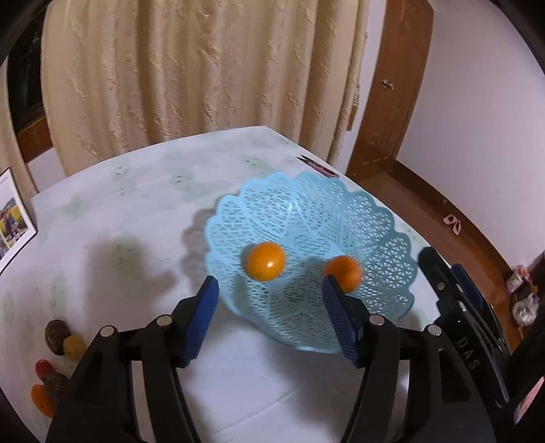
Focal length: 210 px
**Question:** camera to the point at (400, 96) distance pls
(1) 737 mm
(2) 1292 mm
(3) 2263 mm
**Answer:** (2)

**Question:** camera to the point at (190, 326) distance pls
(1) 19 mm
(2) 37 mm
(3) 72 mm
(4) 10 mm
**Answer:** (3)

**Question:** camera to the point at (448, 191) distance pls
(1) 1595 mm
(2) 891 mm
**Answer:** (1)

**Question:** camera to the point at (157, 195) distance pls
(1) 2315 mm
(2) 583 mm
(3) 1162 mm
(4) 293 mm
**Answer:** (4)

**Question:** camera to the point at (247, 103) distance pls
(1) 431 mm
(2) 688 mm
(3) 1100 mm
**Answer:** (2)

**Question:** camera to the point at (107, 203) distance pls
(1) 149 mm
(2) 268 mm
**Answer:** (2)

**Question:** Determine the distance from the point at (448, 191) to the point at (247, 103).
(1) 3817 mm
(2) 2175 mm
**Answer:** (2)

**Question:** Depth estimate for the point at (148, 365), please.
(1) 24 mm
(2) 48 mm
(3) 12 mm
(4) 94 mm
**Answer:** (2)

